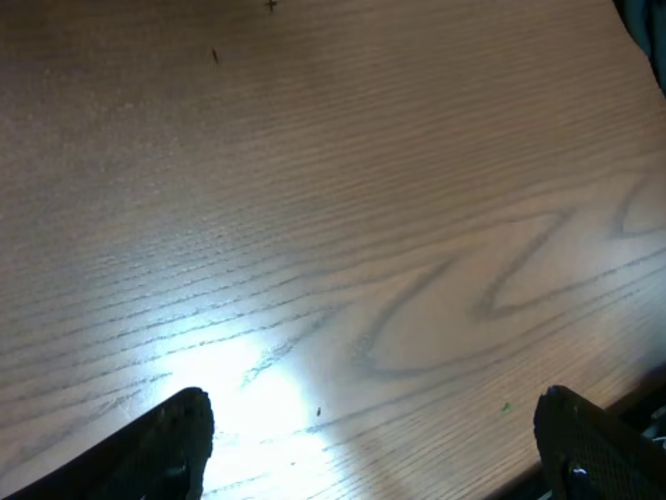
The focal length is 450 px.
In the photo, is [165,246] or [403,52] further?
[403,52]

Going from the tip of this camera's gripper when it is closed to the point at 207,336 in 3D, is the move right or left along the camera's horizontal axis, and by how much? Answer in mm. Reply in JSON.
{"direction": "left", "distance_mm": 73}

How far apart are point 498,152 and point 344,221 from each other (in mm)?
116

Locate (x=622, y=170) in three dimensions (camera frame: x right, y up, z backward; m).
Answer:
(0.227, 0.063, -0.332)

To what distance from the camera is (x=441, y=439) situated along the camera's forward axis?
0.31 m

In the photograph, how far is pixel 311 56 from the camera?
236 mm

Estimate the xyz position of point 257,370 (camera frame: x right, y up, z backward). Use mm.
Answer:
(-41, -67, -255)

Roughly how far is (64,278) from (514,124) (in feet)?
0.88

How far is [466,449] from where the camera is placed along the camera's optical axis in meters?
0.32

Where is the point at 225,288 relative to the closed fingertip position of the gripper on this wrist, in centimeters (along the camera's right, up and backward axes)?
(-6.4, 1.4, -14.7)

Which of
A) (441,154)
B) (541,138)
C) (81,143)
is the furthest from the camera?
(541,138)

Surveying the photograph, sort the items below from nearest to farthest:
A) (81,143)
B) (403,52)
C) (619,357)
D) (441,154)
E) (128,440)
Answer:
(128,440)
(81,143)
(403,52)
(441,154)
(619,357)

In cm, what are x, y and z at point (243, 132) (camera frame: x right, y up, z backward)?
(-4.4, 5.9, -23.1)

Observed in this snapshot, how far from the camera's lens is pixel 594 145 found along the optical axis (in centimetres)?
31.7

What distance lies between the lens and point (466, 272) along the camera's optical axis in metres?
0.29

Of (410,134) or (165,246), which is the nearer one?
(165,246)

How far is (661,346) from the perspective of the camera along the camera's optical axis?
389mm

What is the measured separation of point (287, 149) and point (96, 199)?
0.09 meters

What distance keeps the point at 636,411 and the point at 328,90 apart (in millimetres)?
388

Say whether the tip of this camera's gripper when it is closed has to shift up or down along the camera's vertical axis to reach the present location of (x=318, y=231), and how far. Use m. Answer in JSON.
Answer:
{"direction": "up", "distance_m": 0.044}

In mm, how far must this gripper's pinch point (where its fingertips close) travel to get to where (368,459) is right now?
223

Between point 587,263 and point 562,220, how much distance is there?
0.05m

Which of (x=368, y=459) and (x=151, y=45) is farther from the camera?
(x=368, y=459)

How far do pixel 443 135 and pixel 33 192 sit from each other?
0.21 meters

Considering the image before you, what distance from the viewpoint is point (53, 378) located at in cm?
22.1

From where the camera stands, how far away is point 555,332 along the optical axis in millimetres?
335

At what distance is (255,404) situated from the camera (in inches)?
10.17
